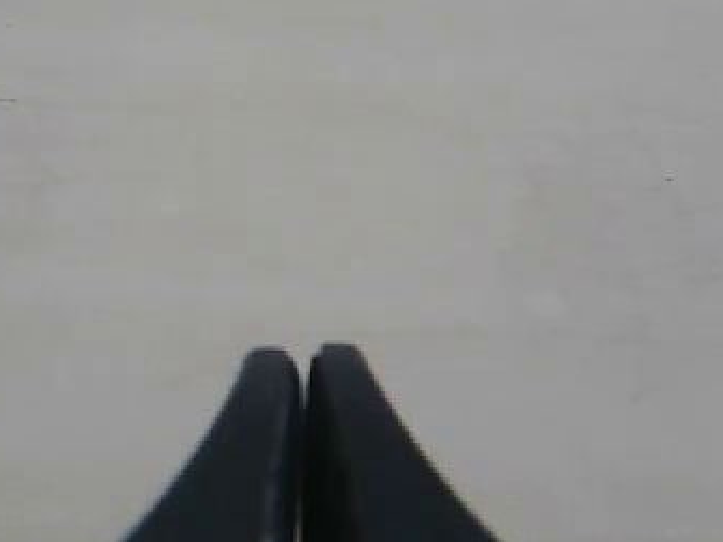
Input: What distance is the point at (x=158, y=250) from the camera at?
Output: 0.378 m, roughly.
Input: how far away is the point at (x=263, y=61) from the camera in this shot
Output: About 0.482 m.
Input: Find the depth of the point at (x=97, y=467).
Output: Looks like 0.307 m.
Input: The point at (x=16, y=336) and the point at (x=128, y=97): which is further from the camera?
Output: The point at (x=128, y=97) is deeper.
Input: Does the point at (x=491, y=257) lie beyond 0.26 m of the camera? Answer yes or no.
Output: Yes
Input: What is the true 3D distance from the point at (x=491, y=257) to the point at (x=263, y=61)?
Output: Around 0.161 m, point to point.
Input: need distance the point at (x=97, y=467) to the point at (x=616, y=429)
Output: Straight line: 0.153 m.
